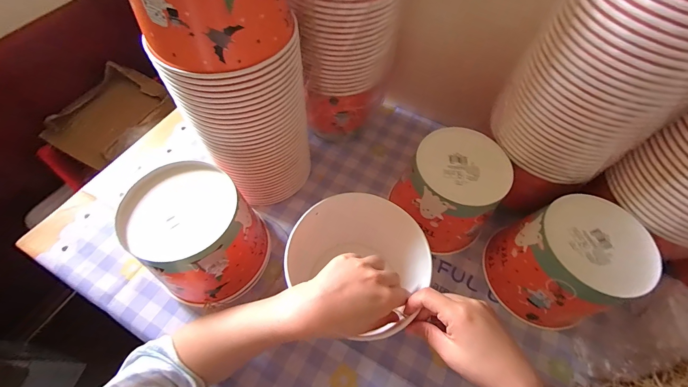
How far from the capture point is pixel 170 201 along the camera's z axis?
36.0cm

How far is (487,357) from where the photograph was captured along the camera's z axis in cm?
26.2

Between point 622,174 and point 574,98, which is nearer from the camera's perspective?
point 574,98

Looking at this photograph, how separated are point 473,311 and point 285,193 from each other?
0.347 meters

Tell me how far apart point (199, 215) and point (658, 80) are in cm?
46.7

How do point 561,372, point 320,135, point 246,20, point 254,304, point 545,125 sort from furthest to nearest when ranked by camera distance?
point 320,135 > point 561,372 > point 545,125 > point 254,304 > point 246,20

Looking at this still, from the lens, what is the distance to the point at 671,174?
339 millimetres

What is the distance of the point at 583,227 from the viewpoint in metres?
0.384

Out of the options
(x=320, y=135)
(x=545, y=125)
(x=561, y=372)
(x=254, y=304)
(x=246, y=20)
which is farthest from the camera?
(x=320, y=135)

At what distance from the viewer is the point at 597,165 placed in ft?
1.208

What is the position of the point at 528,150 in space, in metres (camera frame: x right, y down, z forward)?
(0.239, -0.055, 0.395)

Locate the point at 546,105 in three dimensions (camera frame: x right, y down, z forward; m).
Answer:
(0.231, -0.100, 0.347)

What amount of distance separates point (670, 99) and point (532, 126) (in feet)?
0.377

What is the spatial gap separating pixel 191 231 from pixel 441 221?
0.319 meters

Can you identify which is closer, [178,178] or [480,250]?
[178,178]

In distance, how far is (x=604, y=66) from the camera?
28.5 cm

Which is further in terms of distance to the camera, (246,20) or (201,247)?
(201,247)

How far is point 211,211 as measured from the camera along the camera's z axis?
351 mm

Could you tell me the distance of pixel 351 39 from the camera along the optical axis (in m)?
0.400

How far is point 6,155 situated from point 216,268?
90.4 centimetres

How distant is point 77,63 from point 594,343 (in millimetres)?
1322

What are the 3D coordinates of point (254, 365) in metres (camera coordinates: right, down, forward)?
(-0.117, 0.225, 0.398)

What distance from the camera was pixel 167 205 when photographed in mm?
358
